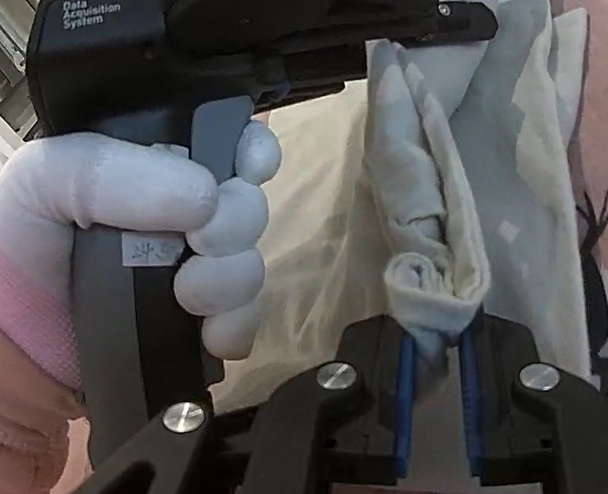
Tell me which of the point at (488, 458) and the point at (179, 92) sits nearer to the lens.
=> the point at (488, 458)
Is it the point at (400, 375) or the point at (169, 63) that's closer to the camera?
=> the point at (400, 375)
Estimate depth: the point at (81, 22).
=> roughly 0.109 metres
Camera distance of the point at (593, 439)?
=> roughly 0.059 metres
